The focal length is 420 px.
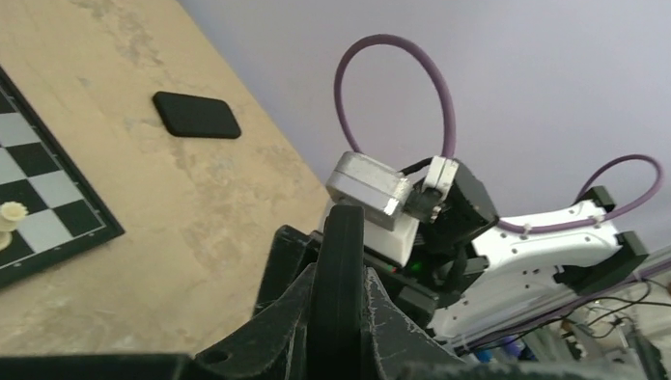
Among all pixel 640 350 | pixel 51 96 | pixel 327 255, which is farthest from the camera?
pixel 640 350

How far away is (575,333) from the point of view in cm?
85.7

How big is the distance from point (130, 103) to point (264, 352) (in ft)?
1.988

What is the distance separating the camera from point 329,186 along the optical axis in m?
0.218

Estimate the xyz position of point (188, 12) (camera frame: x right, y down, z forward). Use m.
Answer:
(-0.295, -0.360, 0.869)

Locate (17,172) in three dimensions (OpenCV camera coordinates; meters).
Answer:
(-0.299, -0.016, 0.409)

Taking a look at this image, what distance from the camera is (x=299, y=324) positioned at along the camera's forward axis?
0.091 m

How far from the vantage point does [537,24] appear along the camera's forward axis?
0.697 m

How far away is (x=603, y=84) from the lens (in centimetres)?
69.5

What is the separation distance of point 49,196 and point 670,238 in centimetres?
97.6

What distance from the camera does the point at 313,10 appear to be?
0.796 meters

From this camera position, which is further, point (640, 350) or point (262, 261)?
point (640, 350)

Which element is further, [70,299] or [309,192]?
[309,192]

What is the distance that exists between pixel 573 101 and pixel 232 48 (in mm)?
666

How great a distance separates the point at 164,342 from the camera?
44.6 cm

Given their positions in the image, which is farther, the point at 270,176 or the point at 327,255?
the point at 270,176

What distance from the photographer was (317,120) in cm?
86.7

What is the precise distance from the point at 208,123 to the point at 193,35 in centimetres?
23.9

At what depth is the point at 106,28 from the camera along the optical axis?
64.2 cm

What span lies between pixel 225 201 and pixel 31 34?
30.8 centimetres

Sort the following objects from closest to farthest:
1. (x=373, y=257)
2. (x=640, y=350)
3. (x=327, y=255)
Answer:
(x=327, y=255)
(x=373, y=257)
(x=640, y=350)

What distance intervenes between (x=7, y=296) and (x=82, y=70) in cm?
31.8

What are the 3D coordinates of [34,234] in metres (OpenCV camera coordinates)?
(-0.272, 0.041, 0.389)
